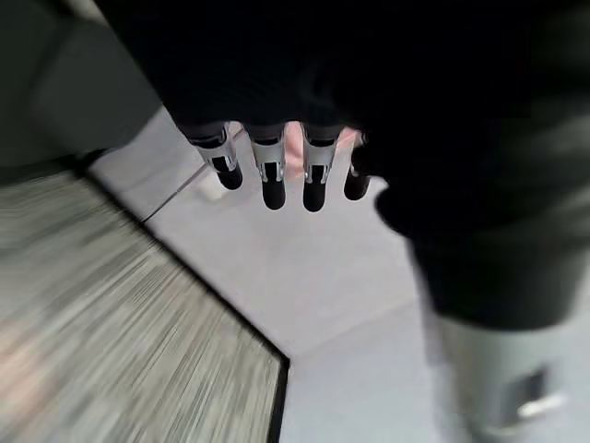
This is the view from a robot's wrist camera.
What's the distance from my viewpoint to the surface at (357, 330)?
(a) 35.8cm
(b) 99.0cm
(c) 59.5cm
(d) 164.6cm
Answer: b
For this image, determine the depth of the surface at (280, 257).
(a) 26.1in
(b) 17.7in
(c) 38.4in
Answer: c
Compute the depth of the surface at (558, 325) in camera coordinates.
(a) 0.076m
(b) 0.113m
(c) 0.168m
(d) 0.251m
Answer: b
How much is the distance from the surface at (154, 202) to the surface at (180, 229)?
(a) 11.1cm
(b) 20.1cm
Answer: a
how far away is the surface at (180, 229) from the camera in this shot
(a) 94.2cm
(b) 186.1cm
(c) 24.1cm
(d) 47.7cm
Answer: a
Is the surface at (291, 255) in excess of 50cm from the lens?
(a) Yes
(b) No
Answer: a
